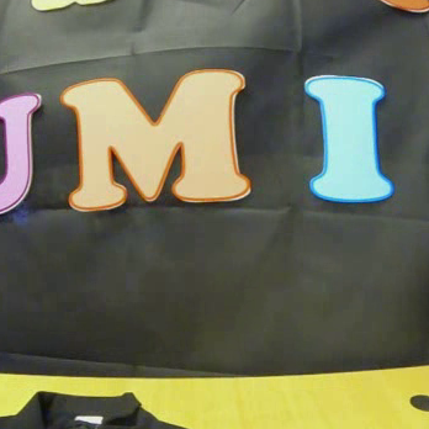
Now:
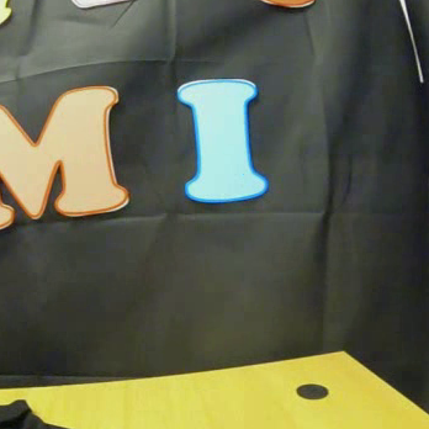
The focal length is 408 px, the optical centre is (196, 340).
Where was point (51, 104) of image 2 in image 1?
[173, 83]
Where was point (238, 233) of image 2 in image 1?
[360, 235]
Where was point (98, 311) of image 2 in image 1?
[209, 303]
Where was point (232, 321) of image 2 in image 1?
[345, 324]
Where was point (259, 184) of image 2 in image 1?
[384, 187]
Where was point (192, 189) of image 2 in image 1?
[318, 185]
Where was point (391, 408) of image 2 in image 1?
out of view
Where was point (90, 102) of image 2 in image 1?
[215, 85]
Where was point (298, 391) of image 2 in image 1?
[412, 401]
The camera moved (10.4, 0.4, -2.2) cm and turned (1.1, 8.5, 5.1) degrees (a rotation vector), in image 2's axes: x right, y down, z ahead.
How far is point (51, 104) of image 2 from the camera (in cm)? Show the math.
In image 1: (173, 83)
Lens distortion: too large to triangulate
Depth by eye ≈ 66.6 cm
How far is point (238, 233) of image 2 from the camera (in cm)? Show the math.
In image 1: (360, 235)
Lens distortion: too large to triangulate
Depth by eye ≈ 78.8 cm
